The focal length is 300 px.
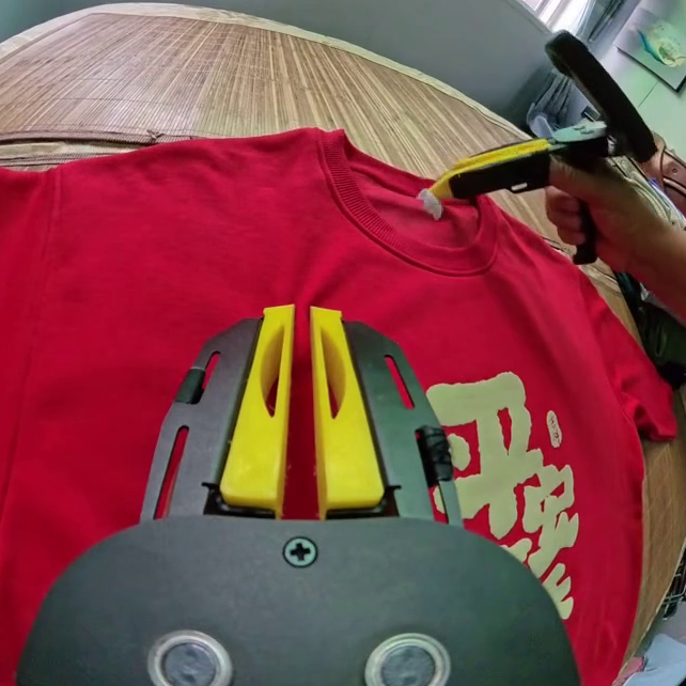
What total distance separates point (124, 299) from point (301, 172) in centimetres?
15.7

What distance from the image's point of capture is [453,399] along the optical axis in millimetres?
191

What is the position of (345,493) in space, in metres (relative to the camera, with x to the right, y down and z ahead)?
(0.001, 0.035, 0.066)

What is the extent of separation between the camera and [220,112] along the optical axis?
23.2cm

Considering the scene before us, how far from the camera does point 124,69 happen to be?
8.41 inches

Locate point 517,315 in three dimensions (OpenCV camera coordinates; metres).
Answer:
(0.165, -0.022, 0.260)

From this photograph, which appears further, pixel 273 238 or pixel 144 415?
pixel 273 238

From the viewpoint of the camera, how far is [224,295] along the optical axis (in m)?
0.148

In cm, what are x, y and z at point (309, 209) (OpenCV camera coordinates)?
(-2.2, -9.2, 19.6)

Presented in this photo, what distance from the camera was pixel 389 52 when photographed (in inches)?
40.99

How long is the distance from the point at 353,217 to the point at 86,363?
0.194 metres

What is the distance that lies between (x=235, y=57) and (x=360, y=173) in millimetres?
356

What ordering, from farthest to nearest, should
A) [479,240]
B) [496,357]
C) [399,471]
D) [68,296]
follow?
[479,240], [496,357], [68,296], [399,471]

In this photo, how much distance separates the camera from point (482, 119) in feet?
2.333

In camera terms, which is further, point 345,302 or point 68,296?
point 345,302

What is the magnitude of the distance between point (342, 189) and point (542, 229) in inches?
16.34

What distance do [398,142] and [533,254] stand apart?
0.228m

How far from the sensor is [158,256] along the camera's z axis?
13.8cm

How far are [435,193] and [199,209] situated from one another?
0.209m

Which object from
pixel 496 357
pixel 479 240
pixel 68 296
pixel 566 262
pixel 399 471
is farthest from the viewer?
pixel 566 262

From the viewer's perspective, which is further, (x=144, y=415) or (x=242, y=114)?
(x=242, y=114)

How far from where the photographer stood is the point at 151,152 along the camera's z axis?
0.503 ft

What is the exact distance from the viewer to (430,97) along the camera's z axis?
0.574 metres
